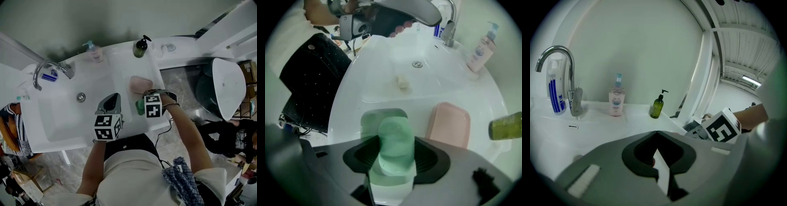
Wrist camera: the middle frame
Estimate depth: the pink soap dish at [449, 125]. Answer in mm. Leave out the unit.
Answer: 83
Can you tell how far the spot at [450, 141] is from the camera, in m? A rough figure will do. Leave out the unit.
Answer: 0.07
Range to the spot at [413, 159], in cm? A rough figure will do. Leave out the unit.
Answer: 8
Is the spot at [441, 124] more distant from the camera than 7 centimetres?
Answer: yes
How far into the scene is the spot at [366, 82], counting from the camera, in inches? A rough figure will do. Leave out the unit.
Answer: 7
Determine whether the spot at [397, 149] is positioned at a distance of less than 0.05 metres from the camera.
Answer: no
